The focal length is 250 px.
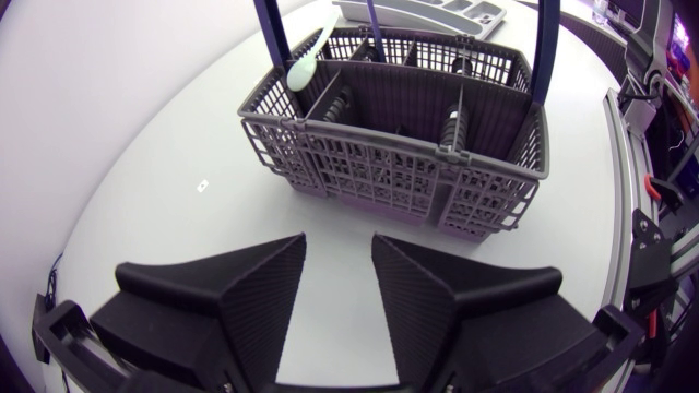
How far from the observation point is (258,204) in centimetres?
27.4

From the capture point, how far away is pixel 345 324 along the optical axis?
7.33 inches

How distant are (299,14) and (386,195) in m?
0.68

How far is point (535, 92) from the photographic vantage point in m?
0.15

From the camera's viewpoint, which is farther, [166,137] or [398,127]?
[166,137]

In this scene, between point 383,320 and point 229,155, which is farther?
point 229,155

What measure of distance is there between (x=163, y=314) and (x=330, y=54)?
290mm

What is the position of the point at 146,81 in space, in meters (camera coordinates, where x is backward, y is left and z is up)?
(-0.443, 0.478, 0.241)

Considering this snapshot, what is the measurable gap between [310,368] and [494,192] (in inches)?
7.97

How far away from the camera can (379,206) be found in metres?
0.23

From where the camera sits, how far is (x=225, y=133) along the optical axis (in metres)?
0.36

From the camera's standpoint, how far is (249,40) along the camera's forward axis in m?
0.59

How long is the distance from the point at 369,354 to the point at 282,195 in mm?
188

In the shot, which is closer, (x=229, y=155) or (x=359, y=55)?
(x=359, y=55)

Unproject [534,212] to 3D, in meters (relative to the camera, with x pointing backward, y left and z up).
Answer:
(-0.197, -0.203, -0.036)

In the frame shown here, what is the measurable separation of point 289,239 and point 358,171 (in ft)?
0.38

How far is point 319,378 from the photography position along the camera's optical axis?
0.16 metres

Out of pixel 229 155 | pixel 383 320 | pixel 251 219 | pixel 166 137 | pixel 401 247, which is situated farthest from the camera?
pixel 166 137

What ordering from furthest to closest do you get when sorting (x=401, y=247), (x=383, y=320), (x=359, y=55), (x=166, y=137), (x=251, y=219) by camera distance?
(x=166, y=137) > (x=251, y=219) > (x=359, y=55) > (x=383, y=320) > (x=401, y=247)

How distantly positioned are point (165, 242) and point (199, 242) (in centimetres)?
6.9

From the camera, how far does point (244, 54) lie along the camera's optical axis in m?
0.54

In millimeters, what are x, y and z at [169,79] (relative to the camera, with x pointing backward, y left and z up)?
(-495, 439, 257)

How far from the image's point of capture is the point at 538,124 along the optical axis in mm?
142
